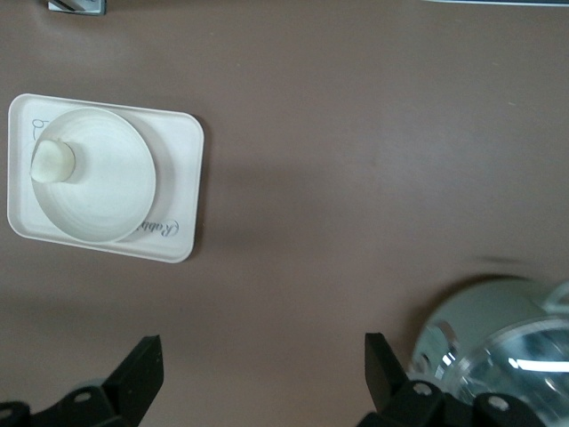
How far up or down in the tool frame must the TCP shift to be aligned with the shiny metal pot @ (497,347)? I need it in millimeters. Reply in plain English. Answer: In the tool frame, the vertical correction needed to align with the shiny metal pot @ (497,347) is 102 mm down.
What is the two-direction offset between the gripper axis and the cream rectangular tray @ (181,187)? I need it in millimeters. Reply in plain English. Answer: The alignment correction needed for the cream rectangular tray @ (181,187) in the gripper's own frame is 140 mm to the left and 60 mm up.
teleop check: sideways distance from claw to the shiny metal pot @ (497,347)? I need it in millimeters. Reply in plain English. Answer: The lateral offset of the shiny metal pot @ (497,347) from the gripper fingertips is 235 mm to the right.
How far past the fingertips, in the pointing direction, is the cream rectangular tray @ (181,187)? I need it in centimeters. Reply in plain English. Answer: Depth-wise, along the approach, the cream rectangular tray @ (181,187) lies in front of the fingers by 35.3 cm.
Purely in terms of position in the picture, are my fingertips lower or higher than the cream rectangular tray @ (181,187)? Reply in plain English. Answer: In the picture, the fingertips appear lower than the cream rectangular tray @ (181,187).
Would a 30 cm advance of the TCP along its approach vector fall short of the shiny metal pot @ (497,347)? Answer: No
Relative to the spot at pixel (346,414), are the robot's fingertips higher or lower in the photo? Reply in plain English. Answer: In the photo, the robot's fingertips appear higher than the spot at pixel (346,414).
